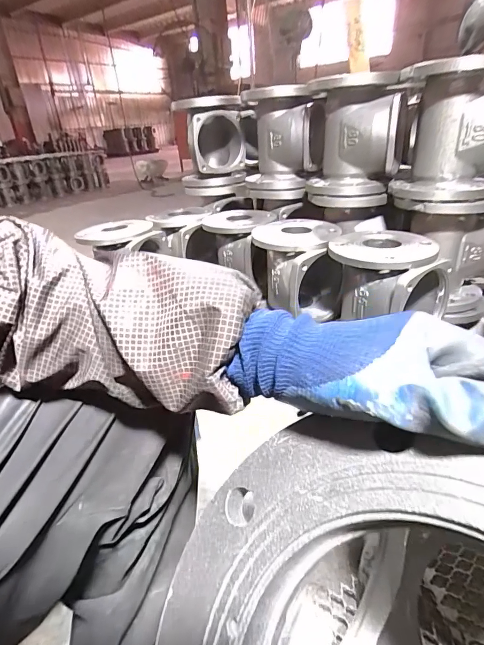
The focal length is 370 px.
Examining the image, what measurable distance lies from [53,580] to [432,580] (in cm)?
51.2

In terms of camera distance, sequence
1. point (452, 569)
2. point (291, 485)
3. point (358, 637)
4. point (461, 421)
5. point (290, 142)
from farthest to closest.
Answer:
1. point (290, 142)
2. point (452, 569)
3. point (358, 637)
4. point (291, 485)
5. point (461, 421)

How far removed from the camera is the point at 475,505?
17.0 cm

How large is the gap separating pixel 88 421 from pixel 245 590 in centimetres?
15.7

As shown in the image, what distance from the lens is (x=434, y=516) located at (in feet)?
0.588

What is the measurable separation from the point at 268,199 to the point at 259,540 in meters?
0.871

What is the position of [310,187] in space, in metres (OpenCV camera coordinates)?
(0.153, -0.303, 0.842)

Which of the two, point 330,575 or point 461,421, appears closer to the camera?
point 461,421

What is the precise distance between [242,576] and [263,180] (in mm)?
892

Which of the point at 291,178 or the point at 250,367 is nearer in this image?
the point at 250,367

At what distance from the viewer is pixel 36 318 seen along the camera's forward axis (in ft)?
0.773

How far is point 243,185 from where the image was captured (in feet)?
3.467

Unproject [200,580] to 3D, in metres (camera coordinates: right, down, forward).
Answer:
(-0.027, 0.167, 0.242)

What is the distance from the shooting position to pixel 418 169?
70.2 centimetres

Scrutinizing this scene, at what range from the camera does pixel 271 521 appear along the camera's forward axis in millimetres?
227

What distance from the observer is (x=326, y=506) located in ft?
0.693

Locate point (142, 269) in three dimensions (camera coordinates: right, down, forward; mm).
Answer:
(-65, -34, 245)

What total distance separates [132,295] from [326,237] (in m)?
0.566

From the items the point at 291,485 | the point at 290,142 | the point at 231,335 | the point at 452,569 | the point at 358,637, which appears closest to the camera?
the point at 231,335

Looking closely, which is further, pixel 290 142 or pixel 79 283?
pixel 290 142

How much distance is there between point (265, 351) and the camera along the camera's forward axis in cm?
21.5

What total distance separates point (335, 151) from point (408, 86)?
0.168m

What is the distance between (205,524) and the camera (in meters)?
0.259
